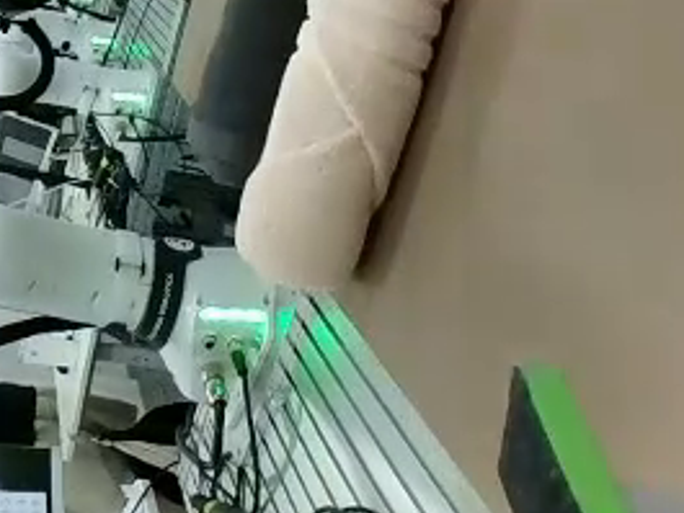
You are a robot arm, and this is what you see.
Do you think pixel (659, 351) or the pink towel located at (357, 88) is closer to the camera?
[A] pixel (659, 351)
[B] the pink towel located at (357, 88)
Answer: A
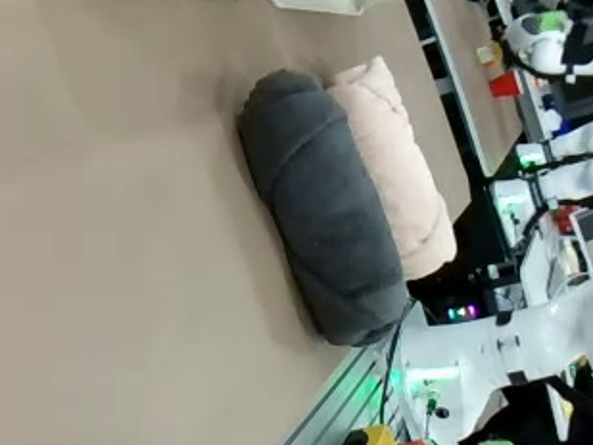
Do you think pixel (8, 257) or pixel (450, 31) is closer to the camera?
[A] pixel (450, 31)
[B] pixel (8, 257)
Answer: B
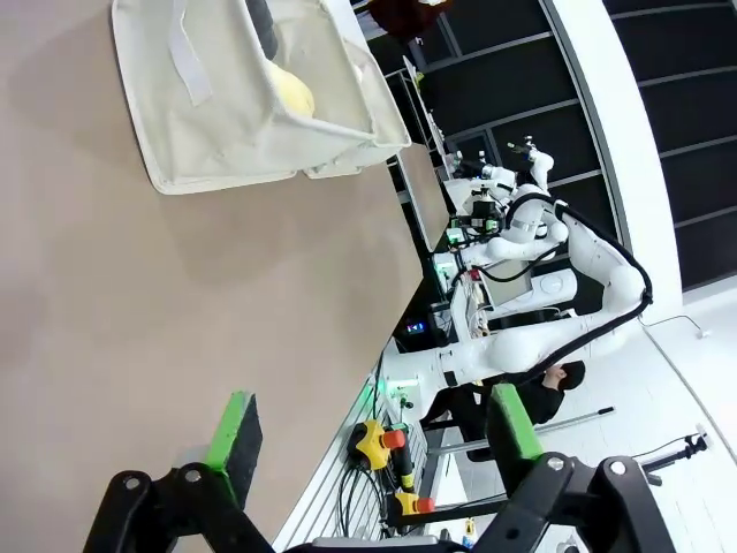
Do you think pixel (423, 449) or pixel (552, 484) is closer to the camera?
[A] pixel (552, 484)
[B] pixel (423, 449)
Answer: A
